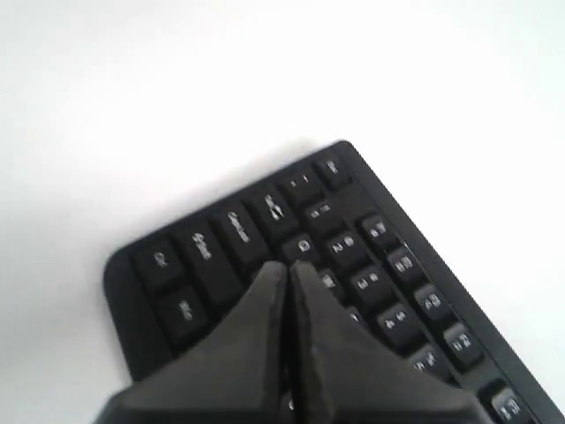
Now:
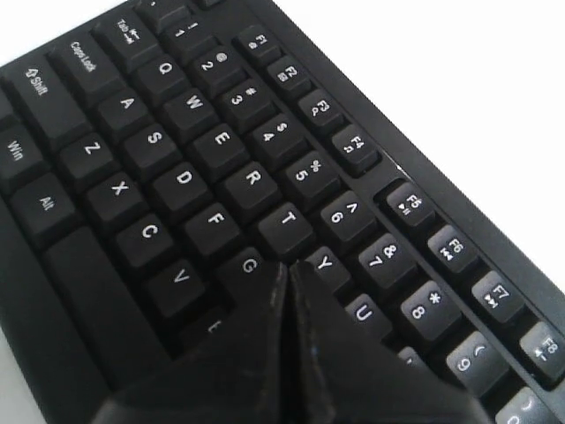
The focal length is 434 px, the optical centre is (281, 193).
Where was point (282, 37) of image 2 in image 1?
[396, 226]
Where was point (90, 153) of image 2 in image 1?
hidden
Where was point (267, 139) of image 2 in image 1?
[386, 322]
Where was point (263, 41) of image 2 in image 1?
[382, 229]
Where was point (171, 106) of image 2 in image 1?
hidden
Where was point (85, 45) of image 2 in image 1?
[241, 218]
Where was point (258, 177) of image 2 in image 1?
hidden
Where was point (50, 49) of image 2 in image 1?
[211, 214]
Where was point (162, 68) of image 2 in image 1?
[301, 245]
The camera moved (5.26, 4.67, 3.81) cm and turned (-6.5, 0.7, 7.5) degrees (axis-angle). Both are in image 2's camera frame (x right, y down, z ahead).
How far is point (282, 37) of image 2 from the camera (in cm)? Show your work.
Same point in image 1: (396, 226)
Lens distortion: small
With the camera's turn undone = (396, 226) rotated by (6.5, -0.7, -7.5) degrees = (390, 162)
Shift in y = 162 - 37 = 125 px
Pixels from centre = 162 - 193 = -31 px
Depth = (focal length × move down - pixels from centre × move ahead) / shift = (434 × 4.67 - (-31) × 3.81) / 125 = (2026.78 - (-118.11)) / 125 = 2144.89 / 125 = 17.2 cm
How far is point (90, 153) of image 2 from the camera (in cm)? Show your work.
Same point in image 1: hidden, so can't triangulate
Depth ≈ 15.0 cm
